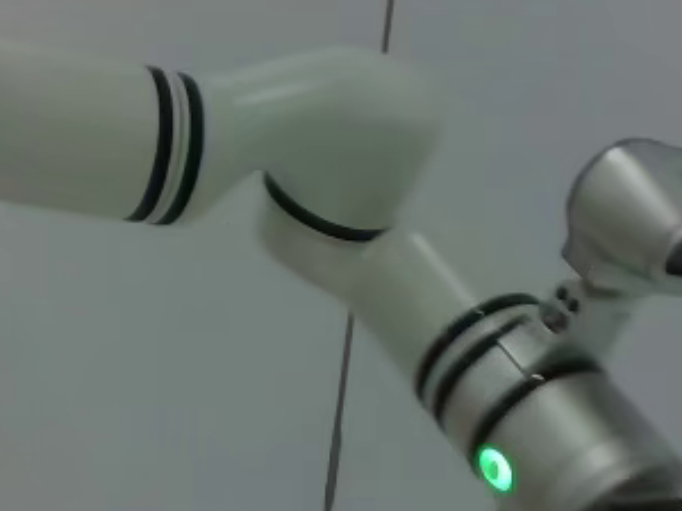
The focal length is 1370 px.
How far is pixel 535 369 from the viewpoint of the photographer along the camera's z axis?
0.492 metres

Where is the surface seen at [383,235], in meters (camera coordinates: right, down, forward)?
(0.016, -0.008, 0.540)

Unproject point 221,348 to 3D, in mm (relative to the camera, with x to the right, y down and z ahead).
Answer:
(-67, 52, 768)

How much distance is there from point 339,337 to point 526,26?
8.08 inches

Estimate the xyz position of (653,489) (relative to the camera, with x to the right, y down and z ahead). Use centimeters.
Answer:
(10.5, 7.9, 46.4)

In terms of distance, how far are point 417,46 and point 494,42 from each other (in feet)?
0.147

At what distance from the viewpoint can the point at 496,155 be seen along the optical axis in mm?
798

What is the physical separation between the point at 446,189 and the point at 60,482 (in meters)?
0.274

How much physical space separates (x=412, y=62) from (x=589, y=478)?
378mm

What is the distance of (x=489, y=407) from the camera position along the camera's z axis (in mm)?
492

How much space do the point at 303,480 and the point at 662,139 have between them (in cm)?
28.6

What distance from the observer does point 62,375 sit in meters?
0.753

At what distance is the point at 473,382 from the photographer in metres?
0.498

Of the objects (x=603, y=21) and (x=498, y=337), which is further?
(x=603, y=21)

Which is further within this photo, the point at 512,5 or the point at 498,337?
the point at 512,5

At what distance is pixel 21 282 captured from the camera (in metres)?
0.750

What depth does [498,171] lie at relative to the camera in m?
0.798

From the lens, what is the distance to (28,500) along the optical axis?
0.749m

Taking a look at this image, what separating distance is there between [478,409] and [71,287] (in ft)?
1.080

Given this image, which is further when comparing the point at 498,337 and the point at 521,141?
the point at 521,141

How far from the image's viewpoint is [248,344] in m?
0.771
